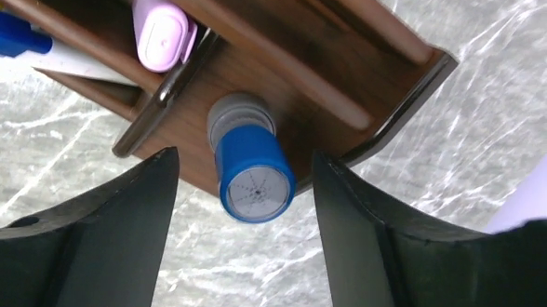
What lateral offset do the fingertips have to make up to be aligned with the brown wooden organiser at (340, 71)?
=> right: 4.9 cm
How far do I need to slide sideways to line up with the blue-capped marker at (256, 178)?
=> right: 0.5 cm
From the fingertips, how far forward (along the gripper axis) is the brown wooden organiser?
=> about 5.8 cm
